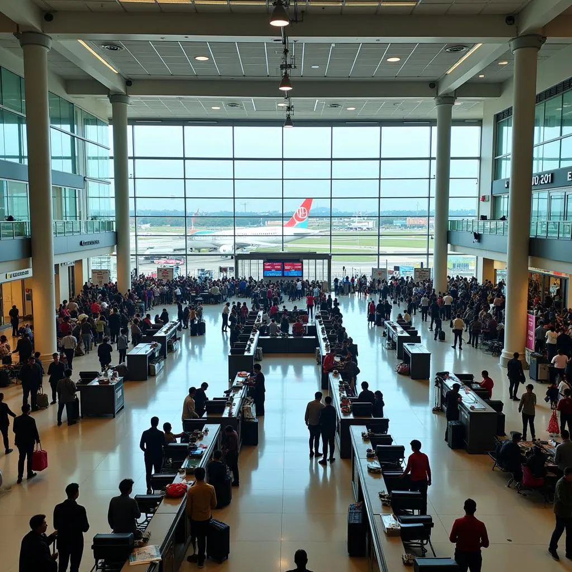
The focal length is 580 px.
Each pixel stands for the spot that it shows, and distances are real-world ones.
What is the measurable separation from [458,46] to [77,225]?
650 inches

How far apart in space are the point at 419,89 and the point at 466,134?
35.1 feet

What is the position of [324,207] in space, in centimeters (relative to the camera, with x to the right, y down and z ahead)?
(250, -506, 3722)

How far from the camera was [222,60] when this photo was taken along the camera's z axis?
75.0ft

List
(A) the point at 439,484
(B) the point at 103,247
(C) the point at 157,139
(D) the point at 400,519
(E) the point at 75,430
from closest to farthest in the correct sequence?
(D) the point at 400,519 → (A) the point at 439,484 → (E) the point at 75,430 → (B) the point at 103,247 → (C) the point at 157,139

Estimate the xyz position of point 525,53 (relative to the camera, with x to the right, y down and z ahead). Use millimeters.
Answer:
(7103, -6887, 17141)

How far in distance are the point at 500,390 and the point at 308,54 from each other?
46.9 feet

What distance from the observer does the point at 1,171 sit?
67.8 ft

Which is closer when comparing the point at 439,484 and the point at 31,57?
the point at 439,484

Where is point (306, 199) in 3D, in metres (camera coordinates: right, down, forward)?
(1.34, -5.55, 36.94)

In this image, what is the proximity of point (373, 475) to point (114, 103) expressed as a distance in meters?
23.8

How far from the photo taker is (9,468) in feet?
34.2

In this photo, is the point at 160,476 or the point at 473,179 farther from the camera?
the point at 473,179

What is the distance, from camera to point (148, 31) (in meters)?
17.2

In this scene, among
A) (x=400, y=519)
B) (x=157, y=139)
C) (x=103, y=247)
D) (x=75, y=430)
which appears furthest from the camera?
(x=157, y=139)

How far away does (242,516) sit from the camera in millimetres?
8641

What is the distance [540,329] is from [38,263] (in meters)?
15.4

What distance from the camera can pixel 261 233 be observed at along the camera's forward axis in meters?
37.4

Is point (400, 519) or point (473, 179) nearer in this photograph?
point (400, 519)

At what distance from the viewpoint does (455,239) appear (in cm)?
2872

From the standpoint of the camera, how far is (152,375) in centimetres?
1691

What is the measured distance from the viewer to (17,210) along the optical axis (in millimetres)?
22531

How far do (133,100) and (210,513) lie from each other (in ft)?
85.9
